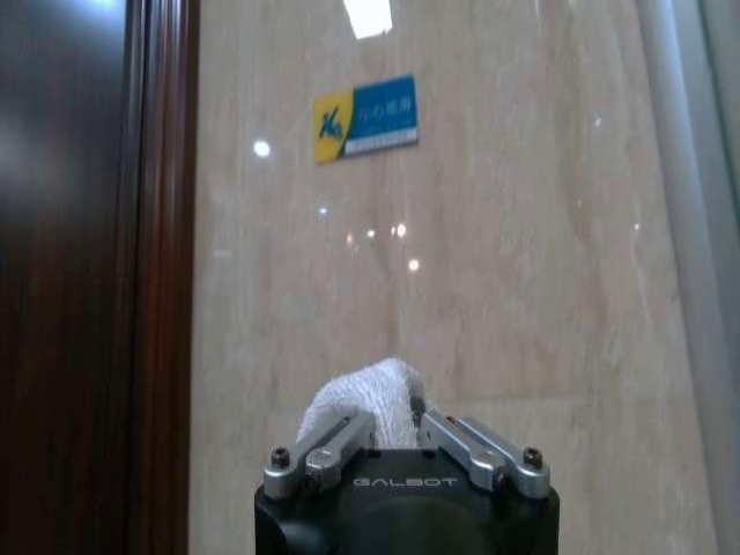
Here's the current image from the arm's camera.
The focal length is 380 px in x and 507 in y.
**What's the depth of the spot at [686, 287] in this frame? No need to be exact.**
~0.32 meters

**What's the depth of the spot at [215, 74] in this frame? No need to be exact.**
~0.48 meters

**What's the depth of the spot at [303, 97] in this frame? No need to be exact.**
~0.45 meters

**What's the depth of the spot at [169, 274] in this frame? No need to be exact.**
~0.44 meters

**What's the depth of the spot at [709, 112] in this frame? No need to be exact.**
~0.31 meters

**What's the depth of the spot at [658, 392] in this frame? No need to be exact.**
~0.32 meters

